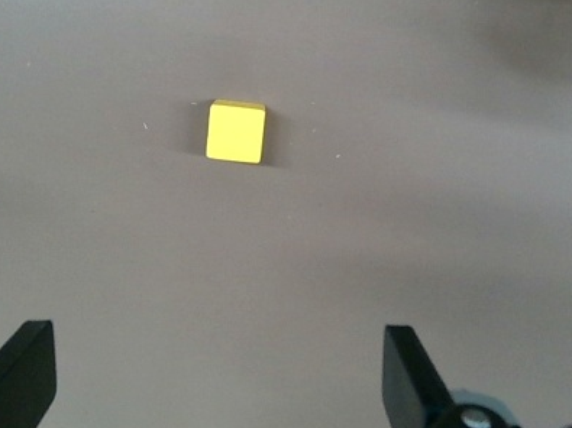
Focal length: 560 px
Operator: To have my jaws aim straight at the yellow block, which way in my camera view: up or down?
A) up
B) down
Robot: A)
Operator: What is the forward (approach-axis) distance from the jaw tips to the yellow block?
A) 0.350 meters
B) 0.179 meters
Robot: A)
